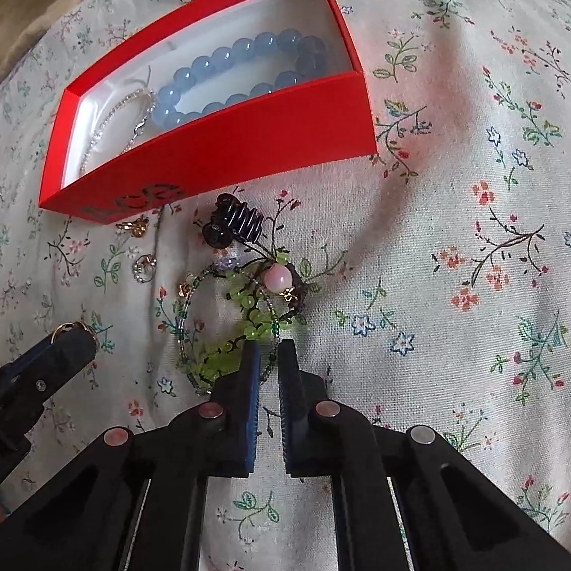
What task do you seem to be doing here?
I seem to be picking up pieces of jewelry from the cloth, perhaps to put them in the open box.
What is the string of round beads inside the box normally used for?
Wearing as jewelry, such as a bracelet
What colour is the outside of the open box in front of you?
The outside of the box is red.
